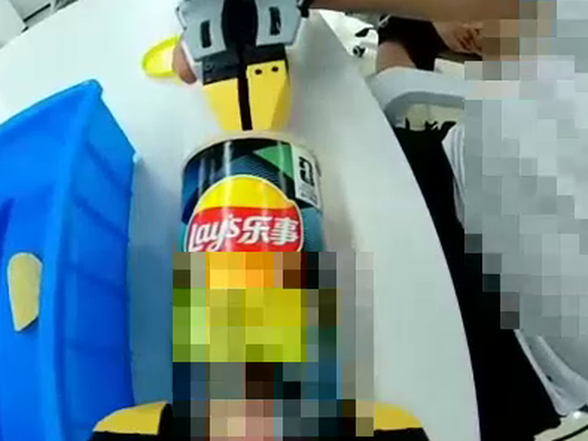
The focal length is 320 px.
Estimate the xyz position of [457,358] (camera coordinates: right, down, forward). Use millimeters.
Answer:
(95, 74, 147)

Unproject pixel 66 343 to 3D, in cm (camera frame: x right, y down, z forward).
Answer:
(-8.9, 4.7, 9.2)

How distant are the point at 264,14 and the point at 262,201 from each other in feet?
0.441

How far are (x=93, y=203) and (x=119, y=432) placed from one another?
0.117 metres

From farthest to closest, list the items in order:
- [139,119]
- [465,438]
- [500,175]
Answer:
[139,119] → [500,175] → [465,438]

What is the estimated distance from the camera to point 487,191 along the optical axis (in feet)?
0.712

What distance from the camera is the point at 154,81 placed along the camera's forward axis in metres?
0.252

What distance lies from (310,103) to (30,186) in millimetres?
236

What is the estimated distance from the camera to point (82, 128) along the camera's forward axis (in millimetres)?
130

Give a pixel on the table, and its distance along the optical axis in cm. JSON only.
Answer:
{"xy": [366, 189], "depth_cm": 19.2}

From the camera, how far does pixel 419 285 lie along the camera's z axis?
0.543ft

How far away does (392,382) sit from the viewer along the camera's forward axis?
0.471 feet

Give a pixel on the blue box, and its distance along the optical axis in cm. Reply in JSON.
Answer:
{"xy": [24, 294], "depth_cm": 14.7}

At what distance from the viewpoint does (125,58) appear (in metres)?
0.278

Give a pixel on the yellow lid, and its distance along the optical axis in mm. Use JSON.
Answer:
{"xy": [161, 57], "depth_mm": 266}

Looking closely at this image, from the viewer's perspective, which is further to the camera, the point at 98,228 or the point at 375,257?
the point at 375,257

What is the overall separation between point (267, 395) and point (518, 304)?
0.217 m

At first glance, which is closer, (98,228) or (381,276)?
(98,228)

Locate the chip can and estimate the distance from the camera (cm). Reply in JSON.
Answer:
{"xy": [244, 212], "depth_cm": 10.7}

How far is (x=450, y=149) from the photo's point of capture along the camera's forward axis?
11.16 inches

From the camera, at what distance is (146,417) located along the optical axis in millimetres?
78
